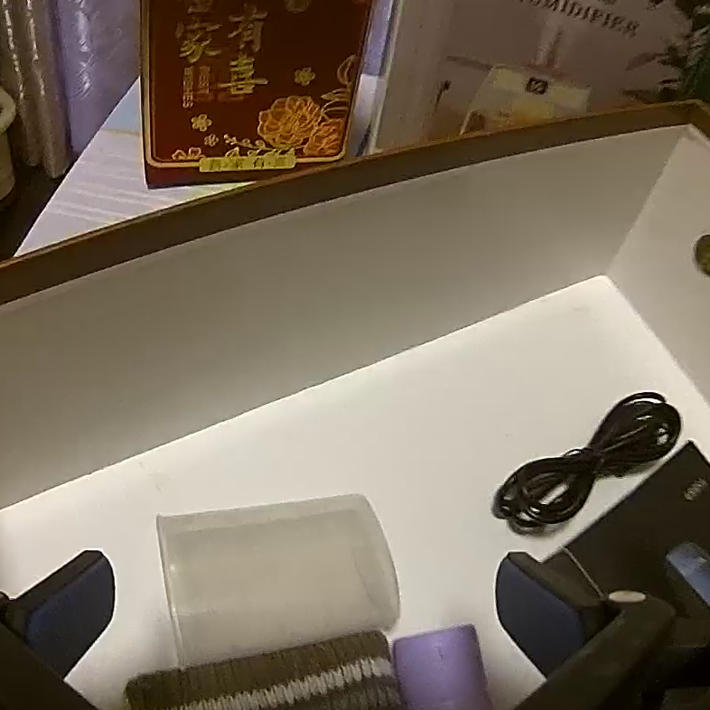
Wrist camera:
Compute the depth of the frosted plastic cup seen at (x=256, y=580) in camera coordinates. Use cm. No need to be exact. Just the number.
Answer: 21
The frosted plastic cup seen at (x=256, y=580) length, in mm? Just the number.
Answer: 74
